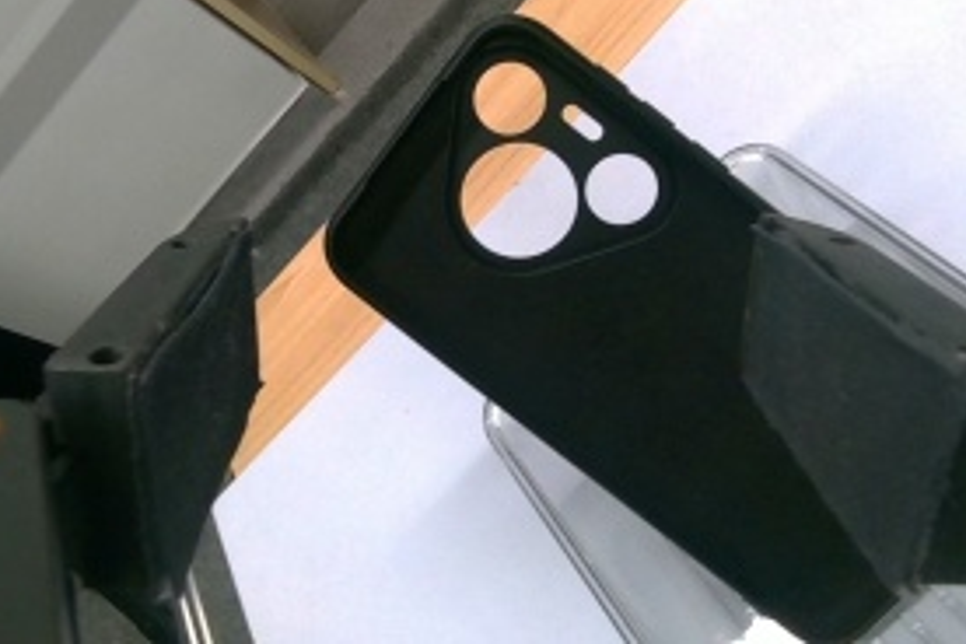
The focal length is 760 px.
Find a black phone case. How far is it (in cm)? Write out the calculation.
Position in the image: (589, 330)
Edges: (570, 461), (768, 208)
Size in pixels = sqrt((768 - 570)^2 + (461 - 208)^2) = 321 px
Real size: about 7.9 cm
Distance from the camera = focal length * real size / size in pixels = 760 * 7.9 / 321 = 18.7 cm
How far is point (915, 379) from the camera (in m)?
0.072
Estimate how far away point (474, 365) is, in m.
0.193
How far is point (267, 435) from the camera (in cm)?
36.6
